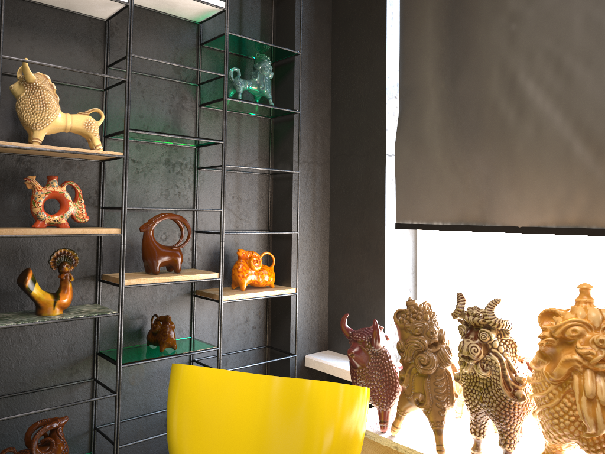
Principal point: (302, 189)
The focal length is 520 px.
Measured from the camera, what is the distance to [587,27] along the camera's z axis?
6.93ft

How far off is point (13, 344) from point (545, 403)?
2.03 m

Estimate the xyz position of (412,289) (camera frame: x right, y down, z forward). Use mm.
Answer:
(631, 574, 2994)

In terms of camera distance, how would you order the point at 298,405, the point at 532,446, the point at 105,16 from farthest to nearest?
the point at 105,16
the point at 532,446
the point at 298,405

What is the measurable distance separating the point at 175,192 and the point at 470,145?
58.6 inches

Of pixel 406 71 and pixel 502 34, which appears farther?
pixel 406 71

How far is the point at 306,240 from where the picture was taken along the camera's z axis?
3.06 meters

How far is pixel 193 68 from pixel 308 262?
1278mm

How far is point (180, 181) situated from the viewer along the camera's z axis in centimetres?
273

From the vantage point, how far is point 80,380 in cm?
237

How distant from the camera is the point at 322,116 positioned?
3.17 metres

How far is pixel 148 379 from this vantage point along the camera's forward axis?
8.48 ft

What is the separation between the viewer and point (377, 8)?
2966mm

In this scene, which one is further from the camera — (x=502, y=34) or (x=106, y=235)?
(x=502, y=34)

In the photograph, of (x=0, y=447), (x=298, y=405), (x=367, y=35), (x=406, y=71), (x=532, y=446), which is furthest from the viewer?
(x=367, y=35)

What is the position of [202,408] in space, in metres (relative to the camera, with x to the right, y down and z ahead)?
(-0.30, 0.67, 1.59)

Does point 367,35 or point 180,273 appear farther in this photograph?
point 367,35

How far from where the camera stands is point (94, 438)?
2.40 m

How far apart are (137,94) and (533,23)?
1867 mm

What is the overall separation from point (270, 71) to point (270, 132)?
1.24 feet

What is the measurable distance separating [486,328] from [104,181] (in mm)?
1777

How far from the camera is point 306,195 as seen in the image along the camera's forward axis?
3.06m

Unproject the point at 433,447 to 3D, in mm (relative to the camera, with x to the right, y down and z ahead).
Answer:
(476, 937, 1894)
